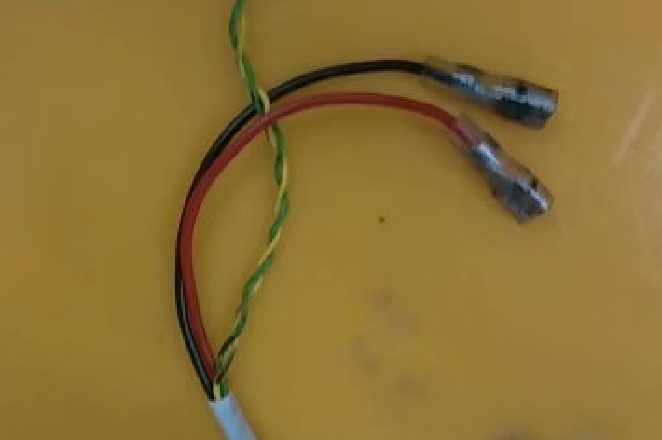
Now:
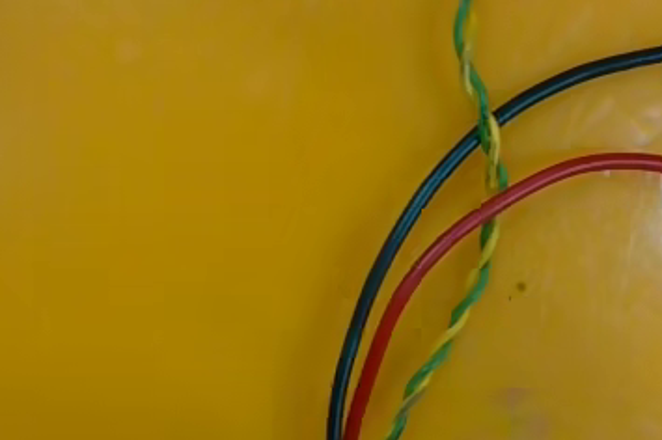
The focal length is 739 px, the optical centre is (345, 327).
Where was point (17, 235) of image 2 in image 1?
[21, 206]
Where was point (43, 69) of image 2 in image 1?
[31, 88]
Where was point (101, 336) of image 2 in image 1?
[85, 275]
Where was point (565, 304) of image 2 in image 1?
[415, 231]
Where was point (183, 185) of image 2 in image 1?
[134, 163]
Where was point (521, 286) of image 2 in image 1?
[381, 219]
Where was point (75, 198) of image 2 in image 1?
[59, 177]
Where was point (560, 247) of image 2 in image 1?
[406, 189]
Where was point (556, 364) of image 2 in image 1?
[414, 276]
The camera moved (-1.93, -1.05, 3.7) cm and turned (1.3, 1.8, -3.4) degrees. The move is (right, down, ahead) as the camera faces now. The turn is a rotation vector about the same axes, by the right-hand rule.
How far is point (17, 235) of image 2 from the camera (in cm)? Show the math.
Match in image 1: (21, 206)
Lens distortion: small
Corrected for the turn = (21, 206) rotated by (-1.3, -1.8, 3.4) degrees = (2, 202)
Shift in y = 202 − 235 = -33 px
Pixels from centre = 202 − 327 = -125 px
Depth = (focal length × move down − pixels from centre × move ahead) / shift = (739 × (-1.05) − (-125) × 3.7) / (-33) = (-775.95 − (-462.5)) / (-33) = -313.45 / (-33) = 9.5 cm
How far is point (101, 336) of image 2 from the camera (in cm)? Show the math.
Match in image 1: (85, 275)
Lens distortion: small
Corrected for the turn = (85, 275) rotated by (-1.3, -1.8, 3.4) degrees = (62, 275)
Shift in y = 275 − 336 = -61 px
Pixels from centre = 275 − 327 = -52 px
Depth = (focal length × move down − pixels from centre × move ahead) / shift = (739 × (-1.05) − (-52) × 3.7) / (-61) = (-775.95 − (-192.4)) / (-61) = -583.55 / (-61) = 9.6 cm
